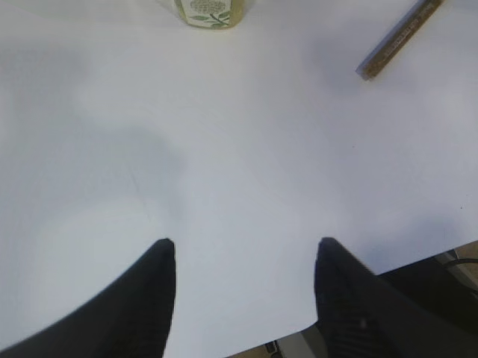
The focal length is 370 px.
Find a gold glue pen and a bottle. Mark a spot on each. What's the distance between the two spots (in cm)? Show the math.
Gold glue pen: pixel (417, 16), depth: about 33.4 cm
Bottle: pixel (206, 14), depth: about 30.2 cm
Offset across the image: about 18.7 cm
Depth offset = 33.4 - 30.2 = 3.2 cm
Distance = sqrt(offset across the image^2 + depth offset^2) = sqrt(18.7^2 + 3.2^2) = 19.0 cm
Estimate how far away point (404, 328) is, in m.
0.070
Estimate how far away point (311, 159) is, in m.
0.339
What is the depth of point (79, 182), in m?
0.332
